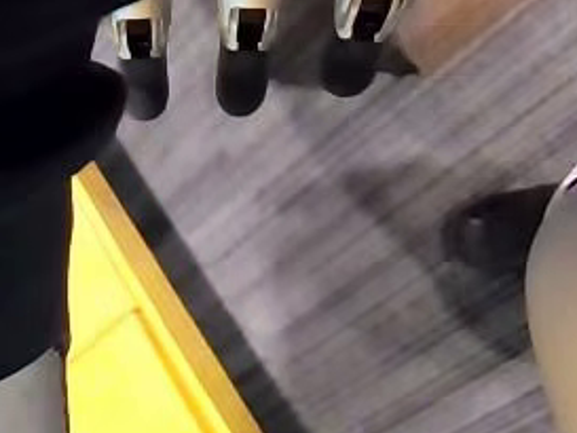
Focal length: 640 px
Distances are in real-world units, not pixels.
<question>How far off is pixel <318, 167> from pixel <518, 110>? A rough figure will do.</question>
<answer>About 18 cm</answer>
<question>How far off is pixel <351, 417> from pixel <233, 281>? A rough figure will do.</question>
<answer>About 18 cm</answer>
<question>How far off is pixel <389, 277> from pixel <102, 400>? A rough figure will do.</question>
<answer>About 31 cm</answer>
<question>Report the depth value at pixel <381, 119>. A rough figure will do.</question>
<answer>About 67 cm</answer>
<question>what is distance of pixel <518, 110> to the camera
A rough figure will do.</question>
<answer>About 64 cm</answer>
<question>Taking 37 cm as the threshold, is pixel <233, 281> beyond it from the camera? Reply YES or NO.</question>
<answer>YES</answer>
